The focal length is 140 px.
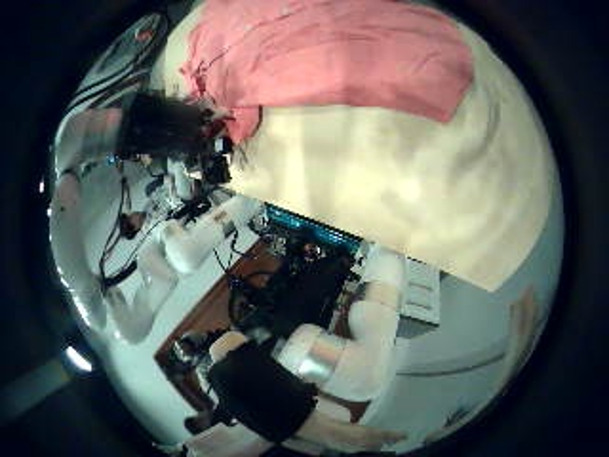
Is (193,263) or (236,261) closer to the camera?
(193,263)

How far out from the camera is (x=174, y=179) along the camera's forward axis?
1.02m

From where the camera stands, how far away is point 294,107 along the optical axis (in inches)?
7.73

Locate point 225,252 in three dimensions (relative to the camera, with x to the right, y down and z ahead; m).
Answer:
(-1.005, 0.373, 1.796)

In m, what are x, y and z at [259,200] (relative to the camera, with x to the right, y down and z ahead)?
(-0.132, -0.079, 0.461)

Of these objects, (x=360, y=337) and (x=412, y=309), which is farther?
(x=412, y=309)

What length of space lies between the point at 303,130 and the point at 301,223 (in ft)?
0.91

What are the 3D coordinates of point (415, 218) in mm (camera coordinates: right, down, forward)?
(200, -12, 204)

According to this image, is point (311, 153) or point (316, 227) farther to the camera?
point (316, 227)

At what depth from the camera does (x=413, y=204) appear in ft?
0.64

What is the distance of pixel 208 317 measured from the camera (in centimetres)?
118.2

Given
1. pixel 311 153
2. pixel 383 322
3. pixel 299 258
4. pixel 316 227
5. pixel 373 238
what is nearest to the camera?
pixel 383 322

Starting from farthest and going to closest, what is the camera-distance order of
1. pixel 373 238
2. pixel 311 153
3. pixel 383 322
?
pixel 373 238
pixel 311 153
pixel 383 322

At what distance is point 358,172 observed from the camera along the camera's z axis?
0.22 meters

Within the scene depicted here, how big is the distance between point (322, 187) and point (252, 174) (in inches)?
7.64

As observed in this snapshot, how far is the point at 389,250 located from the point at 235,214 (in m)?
0.42

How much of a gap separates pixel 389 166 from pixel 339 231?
9.02 inches

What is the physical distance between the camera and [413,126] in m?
0.13

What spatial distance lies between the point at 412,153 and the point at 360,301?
251mm

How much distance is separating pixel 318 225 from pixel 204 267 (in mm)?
1834

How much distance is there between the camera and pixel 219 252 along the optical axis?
178.8 cm

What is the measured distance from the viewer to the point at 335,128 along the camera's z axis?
0.19m

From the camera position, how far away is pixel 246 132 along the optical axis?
0.816 ft
